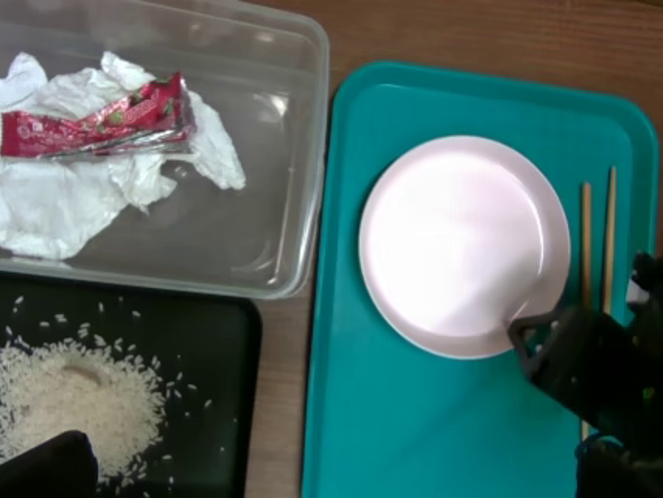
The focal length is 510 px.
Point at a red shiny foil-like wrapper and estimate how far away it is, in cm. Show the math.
Pixel: (145, 123)
Endpoints: (0, 153), (190, 109)
Span in the image = sqrt((190 - 0)^2 + (153 - 109)^2) = 195 px
True span: about 13.3 cm
Depth = focal length * true span / span in the image = 510 * 13.3 / 195 = 34.8 cm
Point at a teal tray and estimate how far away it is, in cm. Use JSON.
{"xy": [439, 466], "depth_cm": 43.5}
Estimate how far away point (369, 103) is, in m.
0.44
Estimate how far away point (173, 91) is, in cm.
36.9
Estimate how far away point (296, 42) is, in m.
0.34
